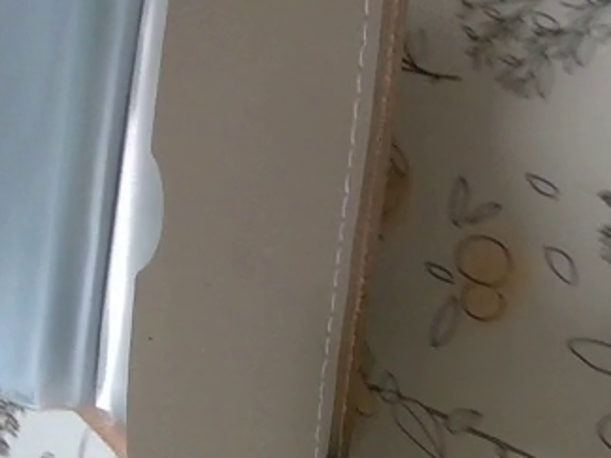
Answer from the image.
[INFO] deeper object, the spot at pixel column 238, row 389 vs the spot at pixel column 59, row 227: spot at pixel column 59, row 227
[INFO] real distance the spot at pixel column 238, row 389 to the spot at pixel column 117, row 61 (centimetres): 6.5
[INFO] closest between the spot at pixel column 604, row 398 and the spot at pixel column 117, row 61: spot at pixel column 604, row 398
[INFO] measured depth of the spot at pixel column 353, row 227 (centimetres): 9.5
